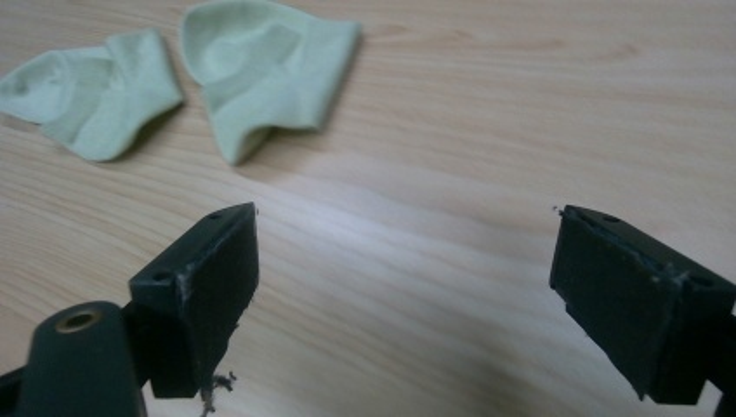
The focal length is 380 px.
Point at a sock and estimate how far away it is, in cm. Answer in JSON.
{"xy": [266, 54], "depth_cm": 22.0}
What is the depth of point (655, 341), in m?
0.066
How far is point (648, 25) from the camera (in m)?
0.191
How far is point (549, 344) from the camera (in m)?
0.123
